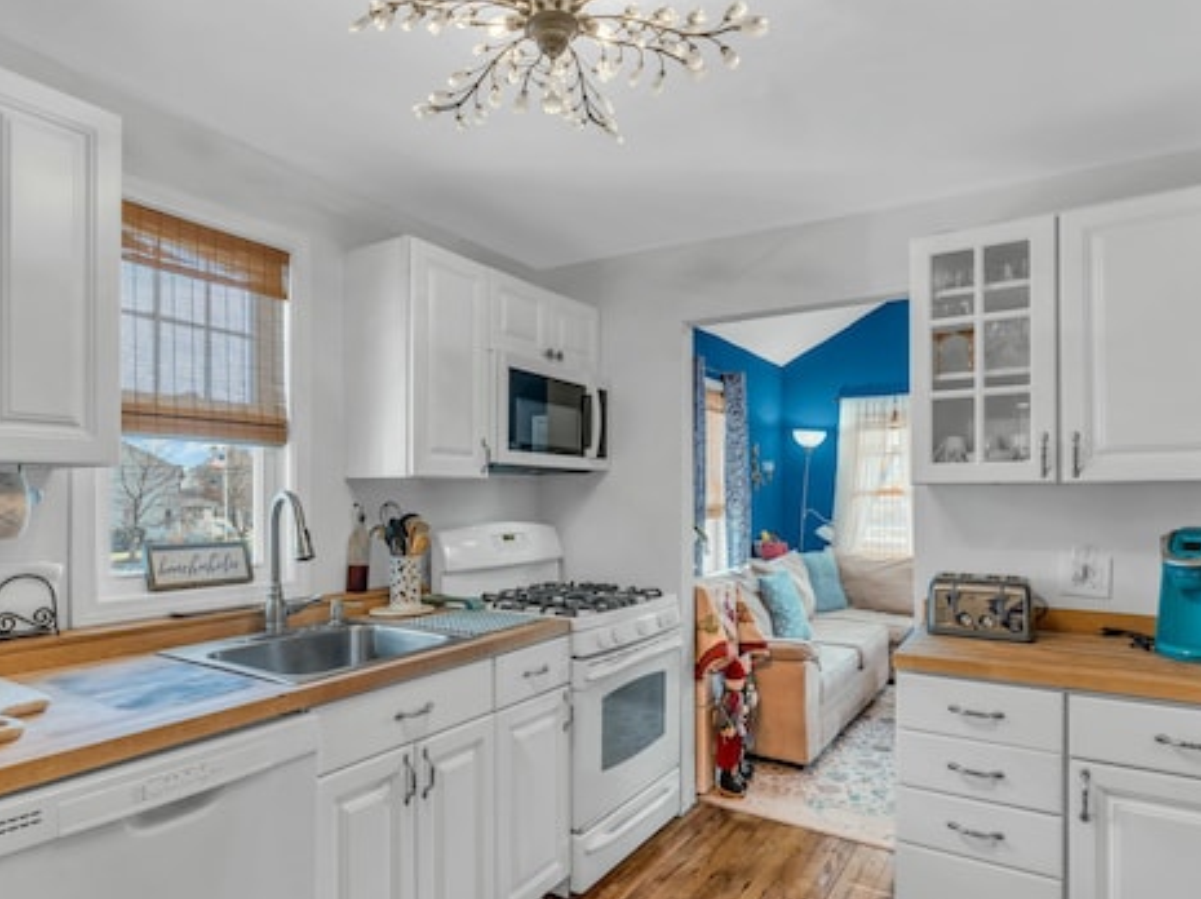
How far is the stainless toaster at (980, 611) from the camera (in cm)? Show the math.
Edge pixels: (925, 605), (1035, 609)
Actual size ≈ 34.1 cm
Size in pixels = √((1035 - 925)² + (609 - 605)²) = 110 px
Focal length ≈ 770 px
Depth = focal length × actual size / size in pixels = 770 × 34.1 / 110 = 238.7 cm
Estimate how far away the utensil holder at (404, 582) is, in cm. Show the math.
Edge pixels: (408, 554), (406, 609)
Actual size ≈ 18.9 cm
Size in pixels = √((408 - 406)² + (609 - 554)²) = 55 px
Depth = focal length × actual size / size in pixels = 770 × 18.9 / 55 = 264.6 cm
